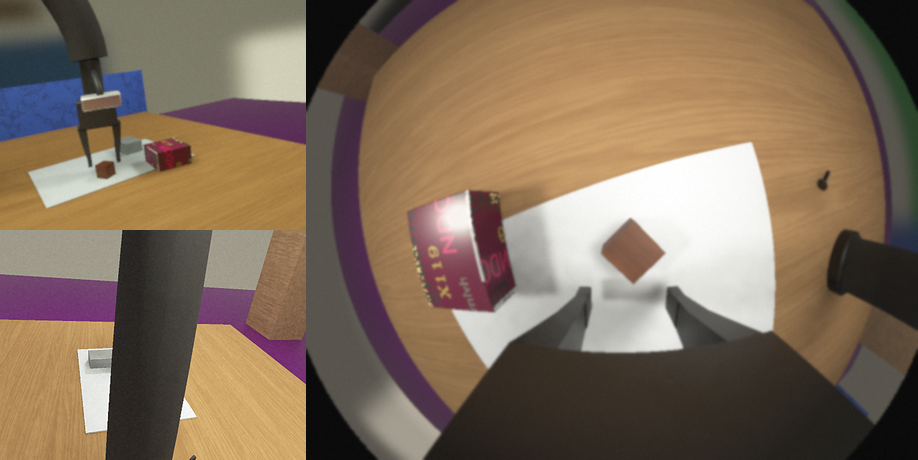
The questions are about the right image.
Question: how far do my fingers have to go to hit the bolt, each way
In cm, please.
Answer: Right 21.0 cm; up 9.6 cm; forward 0.8 cm

